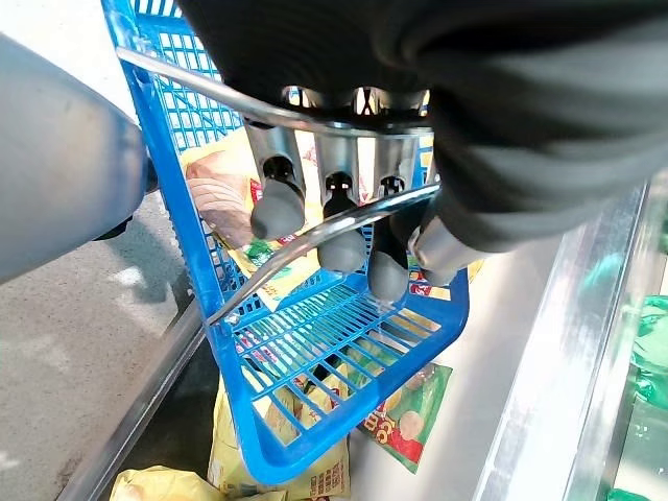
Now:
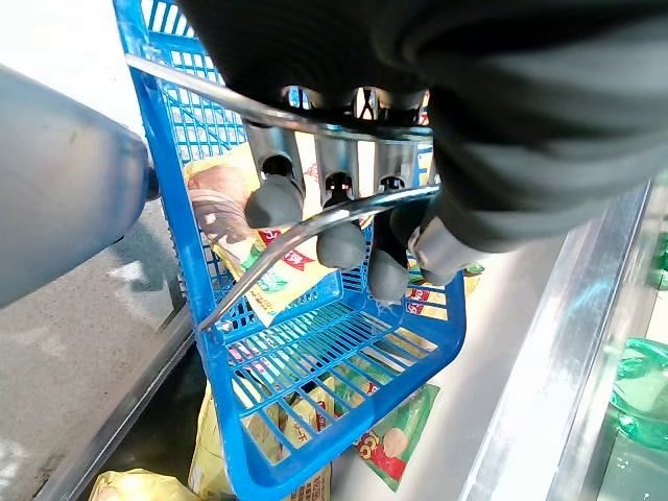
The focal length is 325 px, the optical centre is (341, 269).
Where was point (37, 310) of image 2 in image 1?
[44, 316]
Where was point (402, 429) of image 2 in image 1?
[417, 411]
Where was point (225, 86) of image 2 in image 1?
on the gripper
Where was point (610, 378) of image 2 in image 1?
[629, 341]
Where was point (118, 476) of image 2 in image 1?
[137, 474]
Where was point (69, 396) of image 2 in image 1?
[82, 399]
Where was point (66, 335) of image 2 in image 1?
[75, 339]
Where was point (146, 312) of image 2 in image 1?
[154, 312]
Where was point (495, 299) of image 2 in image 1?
[502, 277]
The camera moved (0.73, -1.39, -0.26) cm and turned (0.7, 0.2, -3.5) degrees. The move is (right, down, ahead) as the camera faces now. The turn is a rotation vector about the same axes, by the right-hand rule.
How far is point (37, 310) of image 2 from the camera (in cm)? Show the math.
In image 1: (44, 316)
Lens distortion: small
Corrected for the turn = (44, 316) rotated by (-0.7, -0.2, 3.5) degrees = (39, 302)
Parallax in y = 302 - 310 = -8 px, too small to triangulate
Depth by eye ≈ 51.3 cm
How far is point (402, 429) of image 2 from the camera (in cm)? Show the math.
In image 1: (417, 411)
Lens distortion: small
Corrected for the turn = (417, 411) rotated by (-0.7, -0.2, 3.5) degrees = (407, 420)
Parallax in y = 420 - 429 = -9 px, too small to triangulate
Depth by eye ≈ 51.6 cm
